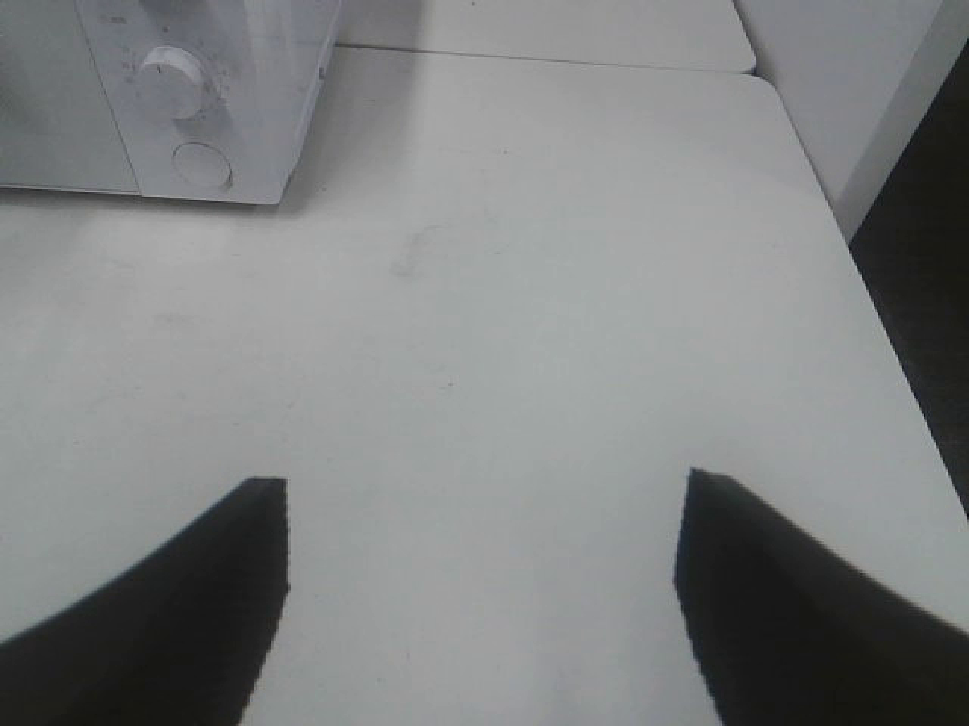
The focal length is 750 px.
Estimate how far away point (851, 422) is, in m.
0.446
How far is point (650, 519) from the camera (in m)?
0.393
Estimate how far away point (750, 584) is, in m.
0.096
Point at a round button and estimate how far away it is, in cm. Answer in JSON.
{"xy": [200, 165], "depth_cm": 49.2}
